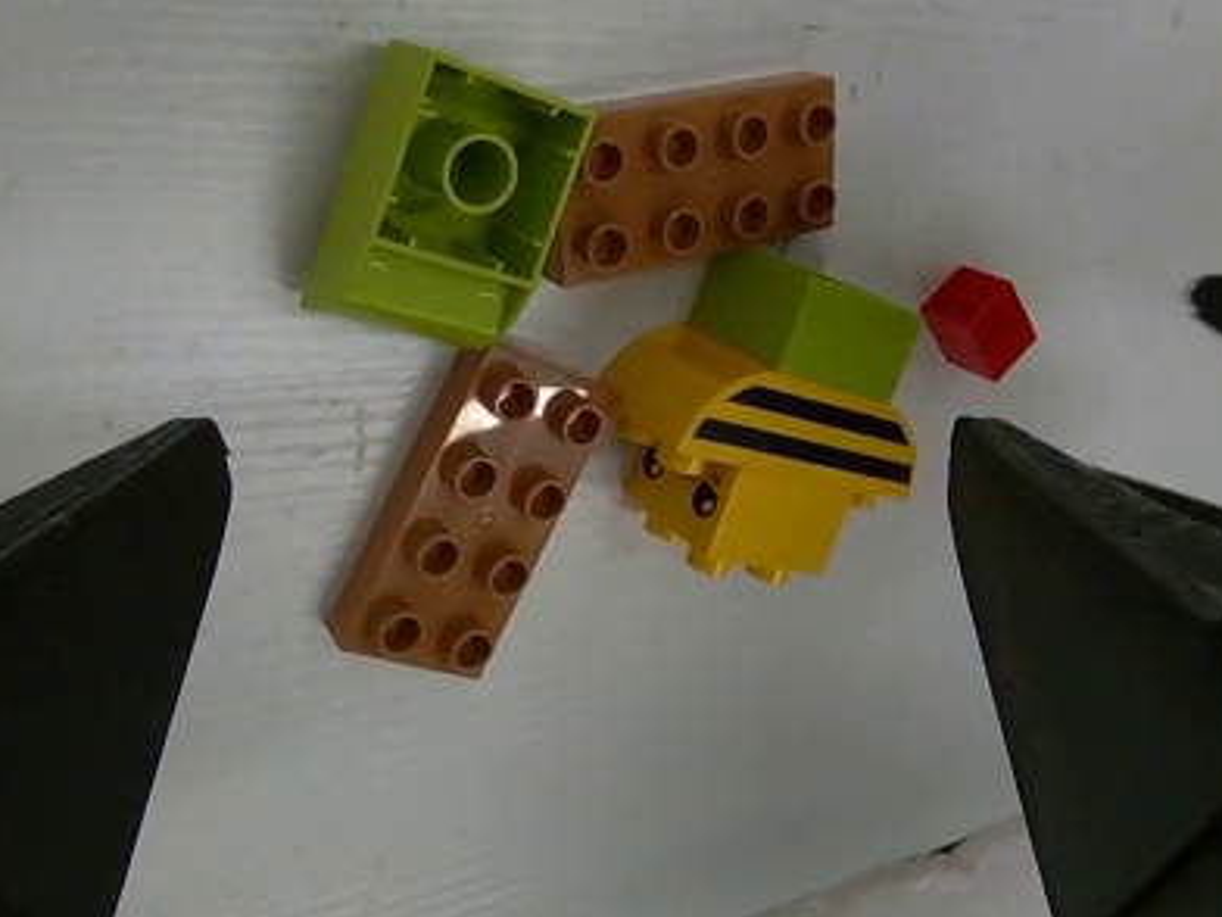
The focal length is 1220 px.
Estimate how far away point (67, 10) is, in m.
0.179
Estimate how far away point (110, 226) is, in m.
0.190
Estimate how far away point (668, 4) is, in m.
0.229
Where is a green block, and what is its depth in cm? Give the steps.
Location: (462, 157)
Endpoints: (408, 326), (492, 72)
Apparent size = √((492 − 408)² + (326 − 72)²) = 268 px
Actual size ≈ 4.4 cm
Depth = focal length × actual size ÷ apparent size = 1220 × 4.4 ÷ 268 = 20.0 cm
